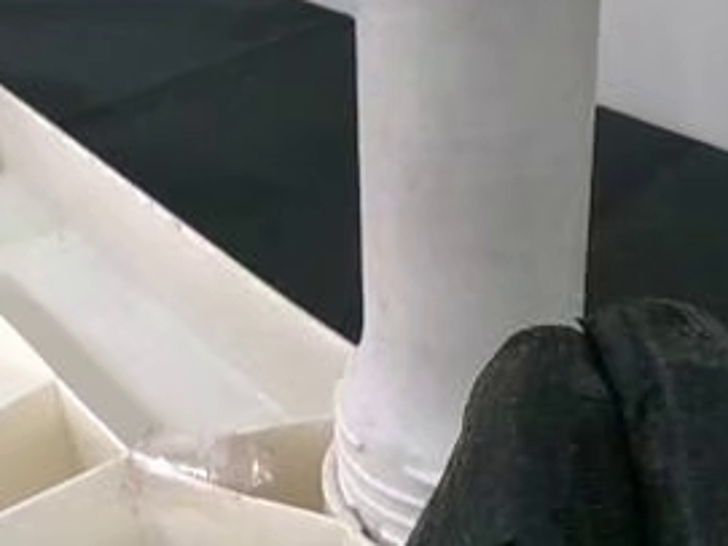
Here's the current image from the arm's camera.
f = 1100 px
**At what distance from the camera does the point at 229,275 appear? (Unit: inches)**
11.4

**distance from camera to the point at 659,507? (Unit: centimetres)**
6.6

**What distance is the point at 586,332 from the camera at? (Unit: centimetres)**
9.0

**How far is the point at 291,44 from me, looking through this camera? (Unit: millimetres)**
546

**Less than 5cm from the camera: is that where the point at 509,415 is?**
no

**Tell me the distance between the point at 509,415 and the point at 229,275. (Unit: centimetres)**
22.0

